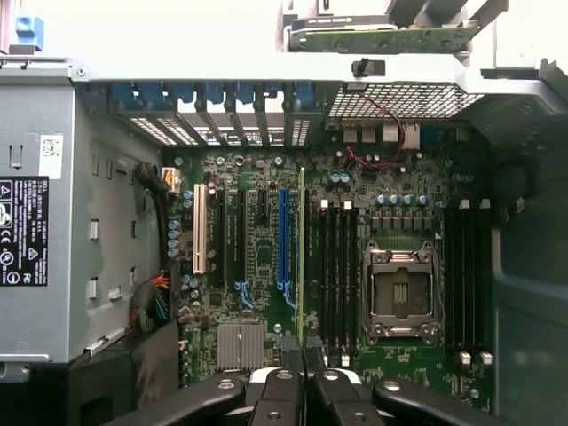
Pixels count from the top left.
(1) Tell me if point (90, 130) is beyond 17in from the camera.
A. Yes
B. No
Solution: B.
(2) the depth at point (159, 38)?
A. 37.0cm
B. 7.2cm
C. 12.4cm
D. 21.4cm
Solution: A.
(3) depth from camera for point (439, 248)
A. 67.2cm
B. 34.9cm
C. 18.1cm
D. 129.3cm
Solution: B.
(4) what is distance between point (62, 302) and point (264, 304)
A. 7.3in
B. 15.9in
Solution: A.
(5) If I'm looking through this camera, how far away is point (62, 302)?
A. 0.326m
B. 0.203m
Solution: B.
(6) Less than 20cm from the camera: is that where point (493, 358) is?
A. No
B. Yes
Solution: A.
